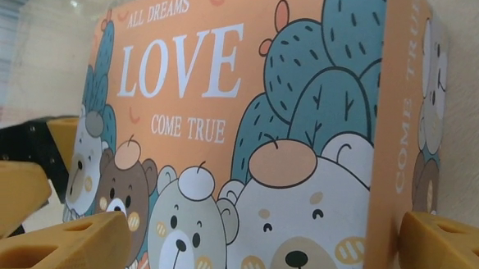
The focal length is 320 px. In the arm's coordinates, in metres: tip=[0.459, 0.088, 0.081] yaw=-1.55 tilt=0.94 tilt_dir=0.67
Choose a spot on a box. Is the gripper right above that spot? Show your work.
Box: pixel (261, 124)
Spot straight below the gripper: (262, 226)
Gap right in the picture ~ 0.005 m
Gap up in the picture ~ 0.029 m
Picture right, in the arm's axes = (cos(yaw), sin(yaw)) = (cos(-1.55), sin(-1.55)) = (0.021, -1.000)
Picture up, in the arm's axes = (-sin(yaw), cos(yaw)) = (1.000, 0.021)
Move = gap right * picture right + gap up * picture up = 0.005 * (0.021, -1.000) + 0.029 * (1.000, 0.021) = (0.029, -0.004) m
New position = tip + move = (0.459, 0.088) + (0.029, -0.004) = (0.488, 0.084) m
Length of the move = sqrt(0.029**2 + (-0.004)**2) = 0.029 m
Lined up (within 0.02 m)? 0.029 >= 0.02, so no
